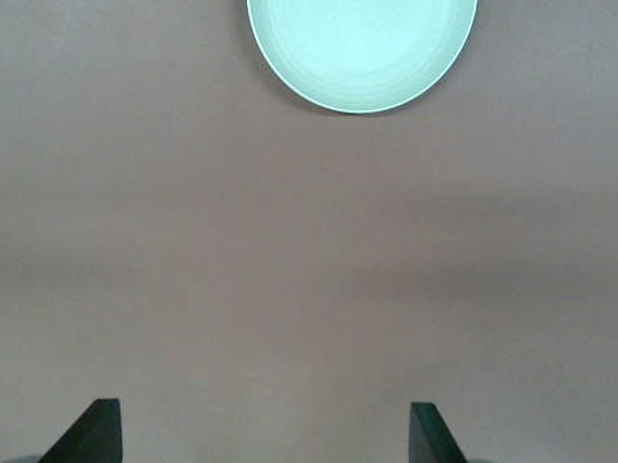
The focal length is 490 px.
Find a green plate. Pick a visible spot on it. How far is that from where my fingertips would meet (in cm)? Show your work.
Where the fingertips would meet: pixel (269, 413), depth ≈ 16.4 cm
Green plate: pixel (362, 17), depth ≈ 50.3 cm
Ahead = object depth - fingertip depth = 50.3 - 16.4 = 33.9 cm
Right of the fingertips ≈ 7.3 cm
Down from the fingertips ≈ -28.4 cm
Straight-line distance = sqrt(ahead^2 + right^2 + down^2) = sqrt(33.9^2 + 7.3^2 + (-28.4)^2) = 44.8 cm
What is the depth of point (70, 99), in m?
0.524
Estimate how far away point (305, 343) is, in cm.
62.1
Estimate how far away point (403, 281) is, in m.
0.597
